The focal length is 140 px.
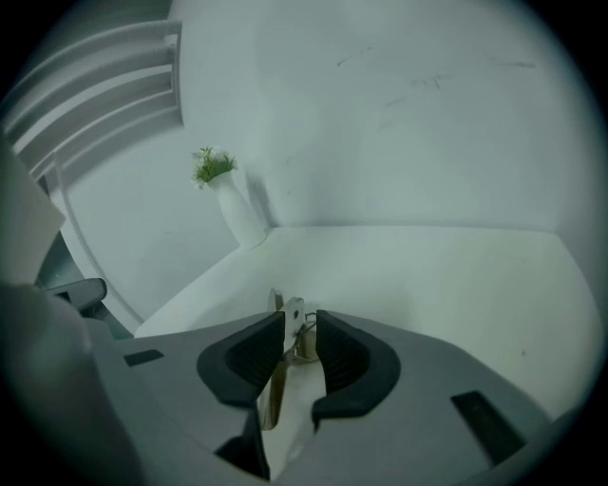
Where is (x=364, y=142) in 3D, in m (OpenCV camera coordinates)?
(0.103, -0.172, 0.209)

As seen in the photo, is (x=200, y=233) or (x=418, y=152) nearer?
(x=418, y=152)

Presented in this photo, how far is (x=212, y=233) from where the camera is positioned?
67.4 centimetres

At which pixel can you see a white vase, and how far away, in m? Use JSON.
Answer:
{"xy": [237, 214], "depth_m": 0.386}

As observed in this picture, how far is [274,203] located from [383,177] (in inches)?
13.52

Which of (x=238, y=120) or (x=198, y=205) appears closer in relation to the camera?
(x=238, y=120)

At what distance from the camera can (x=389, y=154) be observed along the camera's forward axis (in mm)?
195

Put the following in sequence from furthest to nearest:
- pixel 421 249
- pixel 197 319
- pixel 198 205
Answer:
1. pixel 198 205
2. pixel 197 319
3. pixel 421 249

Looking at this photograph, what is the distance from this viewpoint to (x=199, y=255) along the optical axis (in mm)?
683

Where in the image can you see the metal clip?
[293, 315]

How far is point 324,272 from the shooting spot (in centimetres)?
23.7

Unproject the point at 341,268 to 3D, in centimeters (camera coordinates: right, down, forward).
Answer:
(6.0, 4.3, 23.1)

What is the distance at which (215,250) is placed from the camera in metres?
0.700

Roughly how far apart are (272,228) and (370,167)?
1.264 feet

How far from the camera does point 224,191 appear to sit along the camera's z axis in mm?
354

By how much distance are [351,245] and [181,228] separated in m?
0.817

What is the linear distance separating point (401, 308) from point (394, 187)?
0.647 feet

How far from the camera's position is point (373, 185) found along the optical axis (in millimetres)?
244

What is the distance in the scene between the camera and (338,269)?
23.2 centimetres
